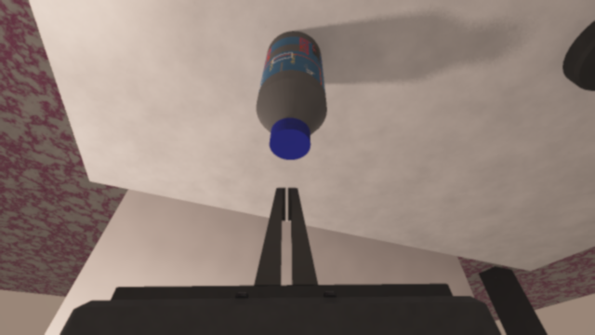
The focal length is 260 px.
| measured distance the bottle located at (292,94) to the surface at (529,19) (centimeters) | 25.0 |
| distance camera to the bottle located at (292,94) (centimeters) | 19.3 |
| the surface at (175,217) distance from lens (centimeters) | 65.2 |
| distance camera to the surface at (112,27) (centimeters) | 26.2 |
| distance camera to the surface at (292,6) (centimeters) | 24.6 |
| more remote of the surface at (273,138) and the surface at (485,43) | surface at (485,43) |
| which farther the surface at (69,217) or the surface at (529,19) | surface at (69,217) |
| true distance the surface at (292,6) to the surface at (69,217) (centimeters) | 262.6 |
